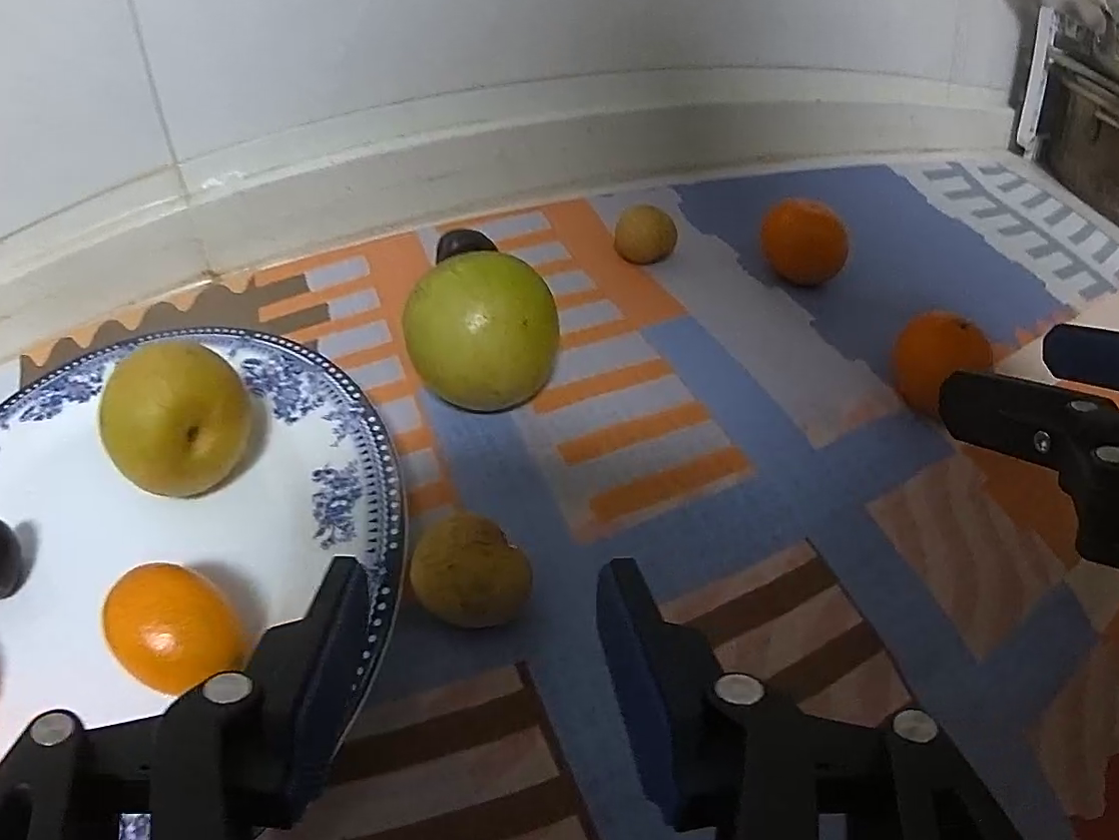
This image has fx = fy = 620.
- After rotating the image a quarter turn to the left, would the yellow-green fruit at column 174, row 407 sit below or above the pale little fruit at column 469, row 574?
- below
- Pushing the plate at column 314, row 493 from its left side in the image, would it travel toward the edge or the middle of the photo?
- the middle
- If a depth map placed the small yellow fruit at column 647, row 235 at the distance where the pale little fruit at column 469, row 574 really is, would the mapped distance for the small yellow fruit at column 647, row 235 be too high or too low?
- too low
- If a crop box centered on the yellow-green fruit at column 174, row 407 were slid until it was centered on the small yellow fruit at column 647, row 235, would it slide right or left?
- right
- Is the plate at column 314, row 493 most distant from the right or left edge of the photo?
- right
- If the column index for the pale little fruit at column 469, row 574 were accidentally copied from the small yellow fruit at column 647, row 235, would it be too large or too small, with columns numbered left to right?
- too large
